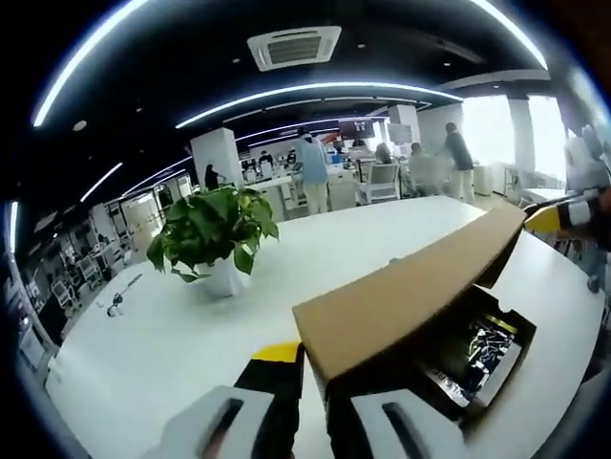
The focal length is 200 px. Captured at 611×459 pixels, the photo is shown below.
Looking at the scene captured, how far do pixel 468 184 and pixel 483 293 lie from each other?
11.827 ft

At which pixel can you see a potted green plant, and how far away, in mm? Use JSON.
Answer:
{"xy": [215, 233], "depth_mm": 416}

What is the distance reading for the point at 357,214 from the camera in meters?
0.948

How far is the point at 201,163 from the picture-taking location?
14.550ft

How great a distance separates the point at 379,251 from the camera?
1.985 feet

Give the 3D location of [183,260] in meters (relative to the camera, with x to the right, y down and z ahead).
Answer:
(-0.301, 0.027, 0.391)

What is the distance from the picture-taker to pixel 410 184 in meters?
2.959

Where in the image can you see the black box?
(496, 368)

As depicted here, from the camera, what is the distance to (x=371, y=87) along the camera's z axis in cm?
330.4

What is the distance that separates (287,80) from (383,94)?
2.481m

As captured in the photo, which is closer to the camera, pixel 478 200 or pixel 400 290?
pixel 400 290

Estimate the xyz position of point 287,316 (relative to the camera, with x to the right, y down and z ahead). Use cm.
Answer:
(-6.1, 15.0, 43.0)

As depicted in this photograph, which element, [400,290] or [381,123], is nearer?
[400,290]

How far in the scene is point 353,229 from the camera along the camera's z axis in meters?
0.793

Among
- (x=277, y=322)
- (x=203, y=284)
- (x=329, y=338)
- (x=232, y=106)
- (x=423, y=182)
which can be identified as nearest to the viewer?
(x=329, y=338)

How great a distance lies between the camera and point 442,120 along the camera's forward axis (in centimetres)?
374.6

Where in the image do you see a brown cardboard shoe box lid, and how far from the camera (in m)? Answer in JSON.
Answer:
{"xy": [410, 296], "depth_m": 0.087}

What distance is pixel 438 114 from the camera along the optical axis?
3756 mm

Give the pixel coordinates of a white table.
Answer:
(153, 354)

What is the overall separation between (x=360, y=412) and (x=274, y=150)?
6.237 meters

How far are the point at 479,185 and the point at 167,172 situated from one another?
26.558ft
